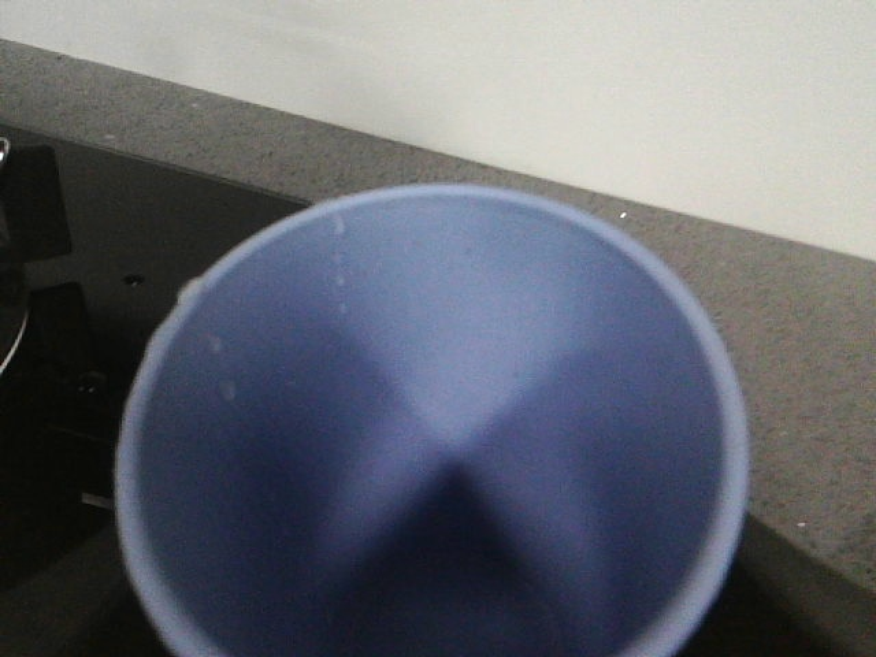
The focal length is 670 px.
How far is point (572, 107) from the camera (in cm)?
41.2
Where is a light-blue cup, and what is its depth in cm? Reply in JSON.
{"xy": [435, 423], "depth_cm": 14.0}
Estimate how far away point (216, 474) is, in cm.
9.4
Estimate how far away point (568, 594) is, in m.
0.097
